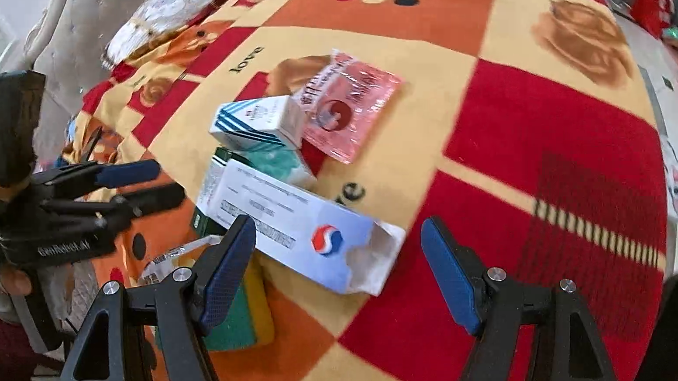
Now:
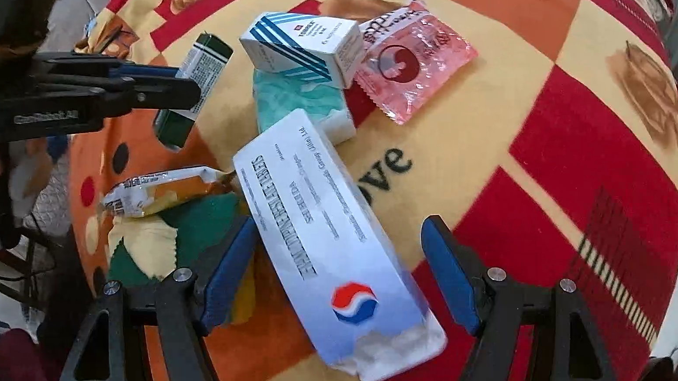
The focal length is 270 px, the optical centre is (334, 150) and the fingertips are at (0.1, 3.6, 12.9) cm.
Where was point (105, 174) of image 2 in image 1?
[129, 263]
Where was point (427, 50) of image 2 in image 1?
[357, 94]
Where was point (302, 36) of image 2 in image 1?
[252, 119]
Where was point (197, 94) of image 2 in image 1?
[183, 193]
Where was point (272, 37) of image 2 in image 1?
[232, 126]
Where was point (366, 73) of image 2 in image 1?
[312, 131]
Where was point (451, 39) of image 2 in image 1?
[376, 76]
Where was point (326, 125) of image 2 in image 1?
[290, 181]
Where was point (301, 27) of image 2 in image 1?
[251, 112]
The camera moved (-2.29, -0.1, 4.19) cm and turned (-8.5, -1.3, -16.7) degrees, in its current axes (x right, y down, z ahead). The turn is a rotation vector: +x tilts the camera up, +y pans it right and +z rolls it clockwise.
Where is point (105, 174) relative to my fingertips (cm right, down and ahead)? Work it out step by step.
In image 1: (129, 263)
Lens distortion: too large to triangulate
Depth by eye ~ 18.2 cm
Right of the camera ~ -21.2 cm
Down from the camera ~ 2.2 cm
Offset = (right, down, depth) - fingertips = (-21.2, 2.2, 18.2) - (0.1, 3.6, 12.9) = (-21.3, -1.4, 5.3) cm
If I closed now, would that point be between the fingertips? no
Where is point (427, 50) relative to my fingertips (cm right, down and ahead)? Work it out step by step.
In image 1: (357, 94)
Lens distortion: too large to triangulate
Depth by eye ~ 16.3 cm
Right of the camera ~ 6.2 cm
Down from the camera ~ -6.6 cm
Offset = (right, down, depth) - fingertips = (6.2, -6.6, 16.3) - (0.1, 3.6, 12.9) = (6.1, -10.2, 3.4) cm
If I closed now, would that point be between the fingertips? no
